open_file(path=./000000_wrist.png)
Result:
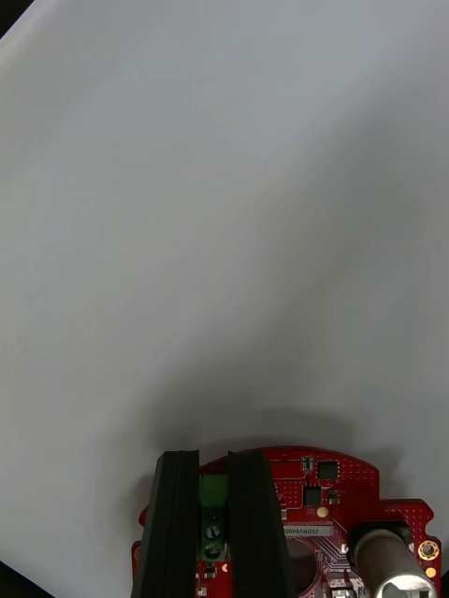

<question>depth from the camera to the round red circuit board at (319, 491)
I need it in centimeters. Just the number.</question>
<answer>11.0</answer>
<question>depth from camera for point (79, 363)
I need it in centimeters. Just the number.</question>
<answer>10.8</answer>
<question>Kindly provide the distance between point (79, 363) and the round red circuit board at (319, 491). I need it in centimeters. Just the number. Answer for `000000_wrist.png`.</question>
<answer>8.2</answer>
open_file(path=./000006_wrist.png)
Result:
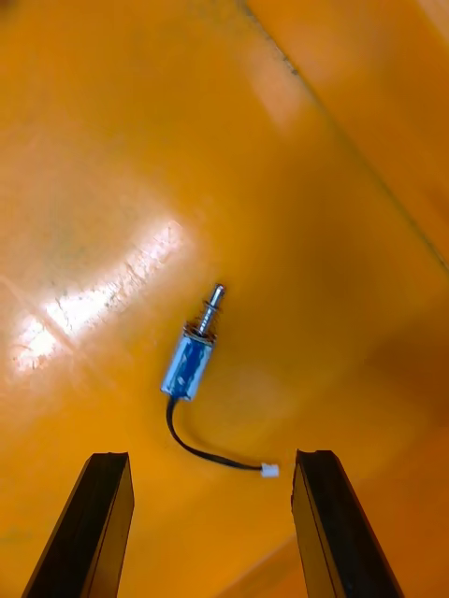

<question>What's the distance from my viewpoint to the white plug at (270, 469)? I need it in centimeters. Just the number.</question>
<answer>18.3</answer>
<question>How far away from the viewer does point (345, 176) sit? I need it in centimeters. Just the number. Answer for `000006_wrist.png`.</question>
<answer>15.7</answer>
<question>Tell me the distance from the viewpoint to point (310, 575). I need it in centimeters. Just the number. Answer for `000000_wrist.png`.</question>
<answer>11.2</answer>
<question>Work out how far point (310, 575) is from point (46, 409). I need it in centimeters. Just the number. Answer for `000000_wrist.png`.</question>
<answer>9.5</answer>
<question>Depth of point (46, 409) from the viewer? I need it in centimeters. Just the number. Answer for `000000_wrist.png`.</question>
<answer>10.8</answer>
